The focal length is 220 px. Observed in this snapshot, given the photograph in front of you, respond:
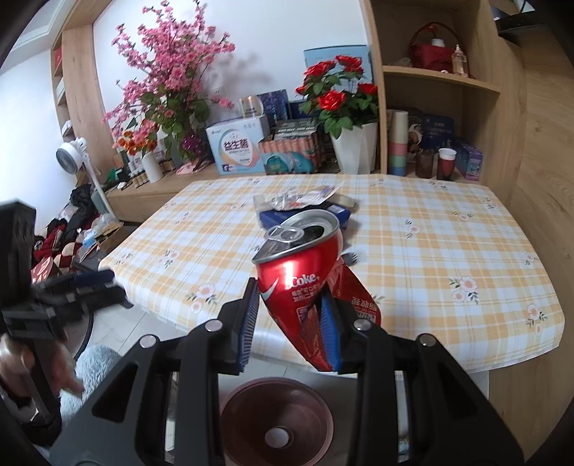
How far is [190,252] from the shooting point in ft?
1.600

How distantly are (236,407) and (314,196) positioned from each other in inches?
21.38

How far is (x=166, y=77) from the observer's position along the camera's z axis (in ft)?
2.598

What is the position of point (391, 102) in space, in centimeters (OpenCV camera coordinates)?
(44.9, -55.0, 76.2)

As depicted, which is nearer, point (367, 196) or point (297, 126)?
point (367, 196)

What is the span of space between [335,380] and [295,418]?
0.626 ft

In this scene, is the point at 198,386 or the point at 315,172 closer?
the point at 198,386

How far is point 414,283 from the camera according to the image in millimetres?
318

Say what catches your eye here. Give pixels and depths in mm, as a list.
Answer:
- crushed red Coke can (301, 279): 101 mm

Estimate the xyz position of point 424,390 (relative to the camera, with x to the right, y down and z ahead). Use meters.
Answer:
(0.042, 0.049, 0.044)

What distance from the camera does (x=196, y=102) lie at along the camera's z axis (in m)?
0.963

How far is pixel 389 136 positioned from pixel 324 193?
0.366 metres

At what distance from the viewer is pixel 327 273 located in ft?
0.340

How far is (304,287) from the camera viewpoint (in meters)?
0.101

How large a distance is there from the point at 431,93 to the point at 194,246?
105.6 cm

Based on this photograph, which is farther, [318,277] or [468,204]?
[468,204]

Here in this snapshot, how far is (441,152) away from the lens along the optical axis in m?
0.579

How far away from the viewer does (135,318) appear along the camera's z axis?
90.9 centimetres
